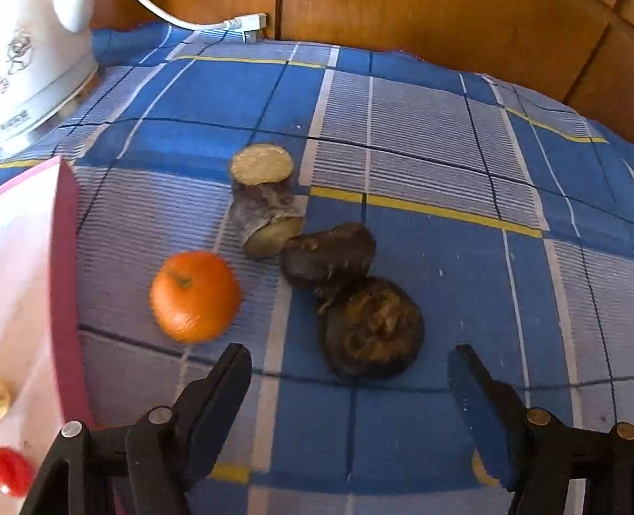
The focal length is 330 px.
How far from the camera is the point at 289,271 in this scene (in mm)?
139

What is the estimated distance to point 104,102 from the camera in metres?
0.238

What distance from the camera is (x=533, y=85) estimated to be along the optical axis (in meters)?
0.321

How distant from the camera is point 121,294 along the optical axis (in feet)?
0.495

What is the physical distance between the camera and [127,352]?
136 millimetres

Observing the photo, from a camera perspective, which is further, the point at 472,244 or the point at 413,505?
the point at 472,244

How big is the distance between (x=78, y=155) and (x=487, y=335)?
1.002ft

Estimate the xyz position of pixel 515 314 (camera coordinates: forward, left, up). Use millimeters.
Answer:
(166, -114, -34)

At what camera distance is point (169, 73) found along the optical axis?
260mm

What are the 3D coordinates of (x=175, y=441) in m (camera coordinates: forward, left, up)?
(0.066, 0.035, -0.044)

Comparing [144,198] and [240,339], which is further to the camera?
[144,198]

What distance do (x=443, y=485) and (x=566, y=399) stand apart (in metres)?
0.092

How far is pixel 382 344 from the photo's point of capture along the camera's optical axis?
0.130 m

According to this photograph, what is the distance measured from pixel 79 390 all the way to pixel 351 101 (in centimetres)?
26.8

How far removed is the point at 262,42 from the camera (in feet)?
0.990

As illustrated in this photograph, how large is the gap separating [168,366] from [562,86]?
20.08 inches

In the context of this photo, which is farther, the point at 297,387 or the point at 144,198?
the point at 144,198

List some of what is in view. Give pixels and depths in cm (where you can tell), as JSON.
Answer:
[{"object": "red tomato", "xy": [10, 469]}, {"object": "pink-rimmed white tray", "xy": [69, 293], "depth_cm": 13.8}, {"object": "white electric kettle", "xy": [18, 56]}, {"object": "orange mandarin", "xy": [196, 296], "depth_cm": 12.4}]
